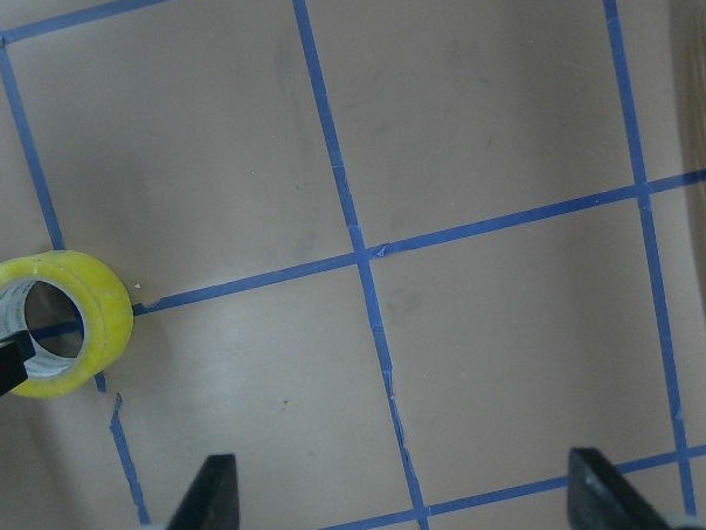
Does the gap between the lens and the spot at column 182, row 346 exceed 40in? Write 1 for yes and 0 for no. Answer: 0
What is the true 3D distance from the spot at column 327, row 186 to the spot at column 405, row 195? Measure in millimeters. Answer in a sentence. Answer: The segment joining the spot at column 327, row 186 and the spot at column 405, row 195 has a length of 64mm.
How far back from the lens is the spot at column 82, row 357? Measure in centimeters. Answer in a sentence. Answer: Looking through the camera, the spot at column 82, row 357 is about 42.2cm away.
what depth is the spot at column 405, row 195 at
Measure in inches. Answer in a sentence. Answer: The spot at column 405, row 195 has a depth from the camera of 17.6in.
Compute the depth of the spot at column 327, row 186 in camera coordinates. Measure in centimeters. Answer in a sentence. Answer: The camera sees the spot at column 327, row 186 at a depth of 44.7cm.
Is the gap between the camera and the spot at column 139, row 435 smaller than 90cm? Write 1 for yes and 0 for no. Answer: 1
